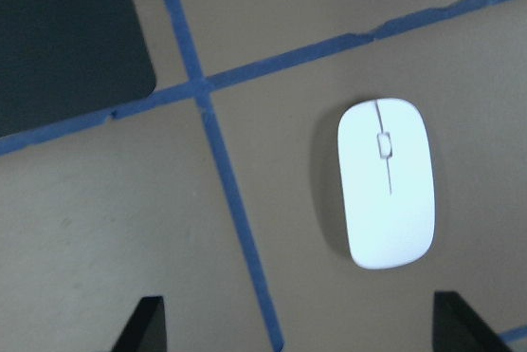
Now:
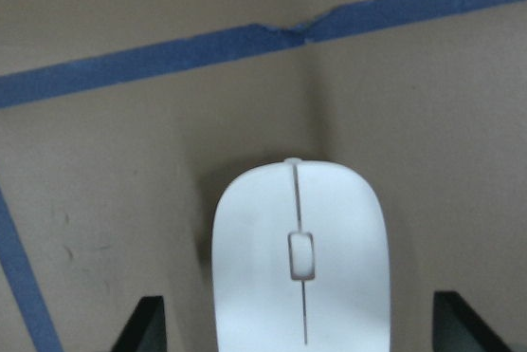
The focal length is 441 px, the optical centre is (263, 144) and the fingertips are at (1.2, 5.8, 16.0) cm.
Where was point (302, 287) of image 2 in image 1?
[386, 161]
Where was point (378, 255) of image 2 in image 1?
[423, 143]
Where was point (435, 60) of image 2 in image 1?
[439, 43]
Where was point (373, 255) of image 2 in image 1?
[421, 143]
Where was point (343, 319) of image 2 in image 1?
[409, 178]
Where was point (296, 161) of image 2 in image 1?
[375, 99]
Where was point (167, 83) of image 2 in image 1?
[306, 67]
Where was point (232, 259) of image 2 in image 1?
[348, 150]
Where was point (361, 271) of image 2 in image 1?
[416, 152]
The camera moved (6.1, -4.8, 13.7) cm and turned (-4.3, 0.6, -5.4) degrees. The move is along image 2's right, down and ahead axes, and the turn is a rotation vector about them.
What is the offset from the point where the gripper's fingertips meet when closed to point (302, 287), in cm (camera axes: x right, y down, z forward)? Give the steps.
In image 1: (386, 161)
Lens distortion: small
Corrected for the turn = (386, 161) rotated by (4.3, -0.6, 5.4) degrees = (380, 139)
Disparity in y = 139 - 287 = -148 px
Pixels from centre = 139 - 144 = -5 px
Depth = (focal length * move down - pixels from centre * move ahead) / disparity = (441 * (-4.8) - (-5) * 13.7) / (-148) = (-2116.8 - (-68.5)) / (-148) = -2048.3 / (-148) = 13.8 cm
Right of the camera = (x - centre x) * depth / focal length = (302 - 263) * 13.8 / 441 = 1.2 cm
Down from the camera = (y - centre y) * depth / focal length = (287 - 144) * 13.8 / 441 = 4.5 cm
Offset = (right, down, depth) - fingertips = (1.2, 4.5, 13.8) - (1.2, 5.8, 16.0) = (0.0, -1.3, -2.2) cm
If I closed now, would that point be between the fingertips? maybe
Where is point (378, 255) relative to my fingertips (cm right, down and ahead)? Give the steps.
In image 1: (423, 143)
Lens distortion: small
Corrected for the turn = (423, 143) rotated by (4.3, -0.6, 5.4) degrees = (419, 125)
Disparity in y = 125 - 255 = -130 px
Pixels from centre = 125 - 144 = -19 px
Depth = (focal length * move down - pixels from centre * move ahead) / disparity = (441 * (-4.8) - (-19) * 13.7) / (-130) = (-2116.8 - (-260.3)) / (-130) = -1856.5 / (-130) = 14.3 cm
Right of the camera = (x - centre x) * depth / focal length = (378 - 263) * 14.3 / 441 = 3.7 cm
Down from the camera = (y - centre y) * depth / focal length = (255 - 144) * 14.3 / 441 = 3.6 cm
Offset = (right, down, depth) - fingertips = (3.7, 3.6, 14.3) - (1.2, 5.8, 16.0) = (2.5, -2.2, -1.7) cm
If I closed now, would that point be between the fingertips? no
